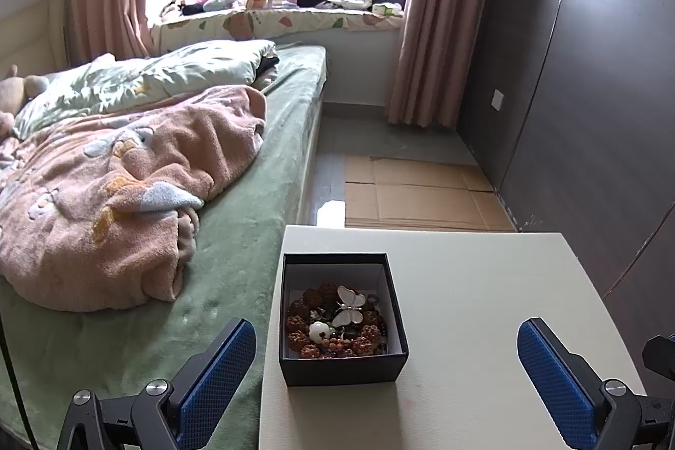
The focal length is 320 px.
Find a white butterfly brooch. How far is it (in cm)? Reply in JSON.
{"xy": [352, 301], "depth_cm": 29.6}
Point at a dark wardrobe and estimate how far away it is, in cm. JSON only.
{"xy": [638, 132], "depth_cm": 58.6}
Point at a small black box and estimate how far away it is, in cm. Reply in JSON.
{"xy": [363, 273], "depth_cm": 33.2}
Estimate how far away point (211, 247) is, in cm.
36.1
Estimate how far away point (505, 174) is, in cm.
130.0
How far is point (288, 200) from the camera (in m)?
0.49
